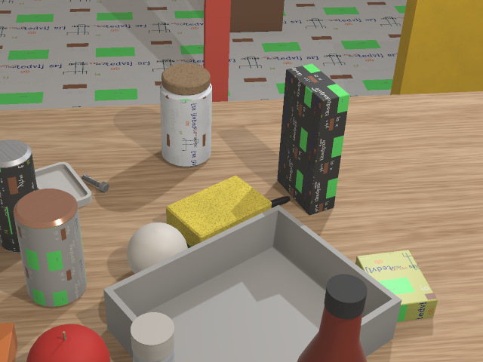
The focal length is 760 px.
Does the ball located at x=153, y=245 lie farther from the camera than the bolt located at x=100, y=185? (yes/no)
no
I need to know which is nearer the camera, the box located at x=312, y=137 or the point at x=32, y=29.
the box located at x=312, y=137
What distance is the jar located at x=186, y=115 from the camera at (inches)? No need to be exact.
40 in
